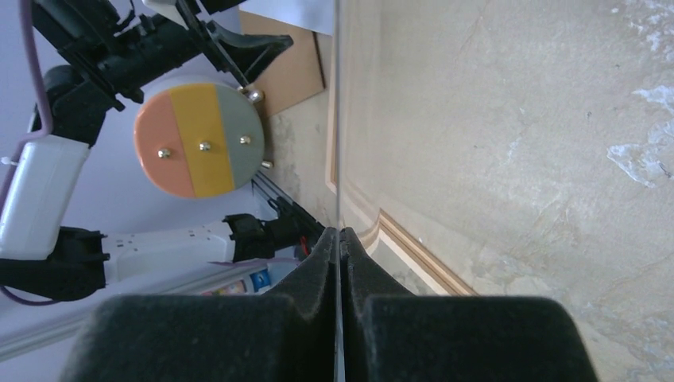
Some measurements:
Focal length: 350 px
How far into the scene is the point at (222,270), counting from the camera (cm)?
Looks like 96.8cm.
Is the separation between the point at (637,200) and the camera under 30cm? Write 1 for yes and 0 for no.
1
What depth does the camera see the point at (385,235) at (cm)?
Around 46.0cm.
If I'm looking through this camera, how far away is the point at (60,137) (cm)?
It's 37.8cm away.
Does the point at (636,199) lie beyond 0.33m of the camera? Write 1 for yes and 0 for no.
0
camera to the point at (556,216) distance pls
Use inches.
Maybe 10.2in.
